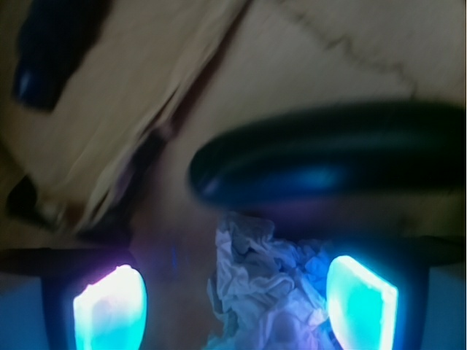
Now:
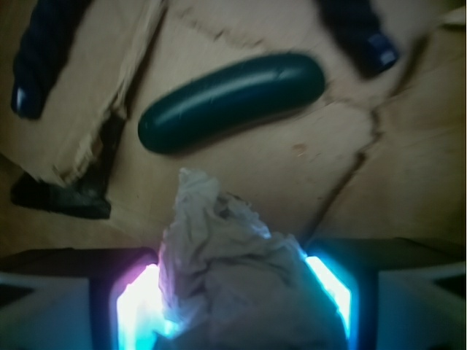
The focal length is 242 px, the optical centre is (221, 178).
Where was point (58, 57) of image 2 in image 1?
[84, 32]
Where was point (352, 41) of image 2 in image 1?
moved
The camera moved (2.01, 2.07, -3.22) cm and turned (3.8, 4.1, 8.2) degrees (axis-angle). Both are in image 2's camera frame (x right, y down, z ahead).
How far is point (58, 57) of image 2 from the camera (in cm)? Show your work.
Same point in image 1: (84, 32)
Lens distortion: too large to triangulate
Depth ≈ 10.2 cm
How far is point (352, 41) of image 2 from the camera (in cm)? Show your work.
Same point in image 1: it moved, so can't triangulate
Depth ≈ 8.8 cm
